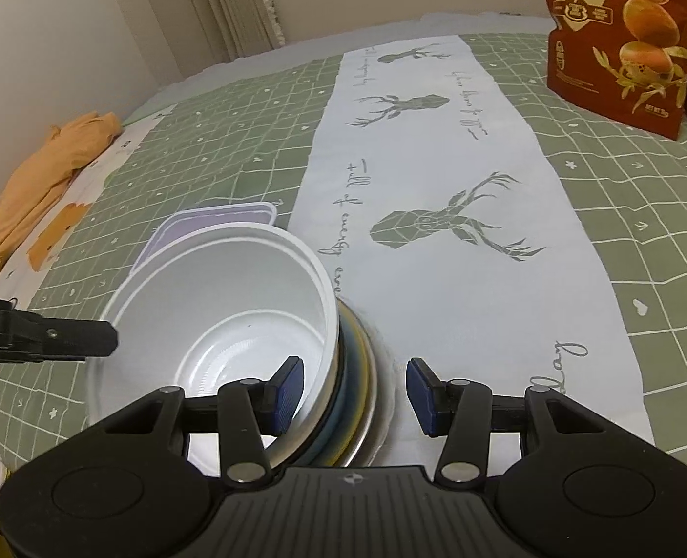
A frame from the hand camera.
Measured from the camera, the spot at pixel (422, 0) is 154 cm away.
Taking the spot at pixel (103, 181) as the reference, the spot at pixel (104, 133) is farther away by 23 cm.
The spot at pixel (255, 44) appears at a camera distance of 183 cm.
The camera sees the spot at pixel (197, 135) at a depth of 69 cm.
From the lens, the spot at pixel (506, 4) is about 143 cm away.
distance from the spot at pixel (255, 44) to the spot at pixel (336, 225) is roughly 207 cm
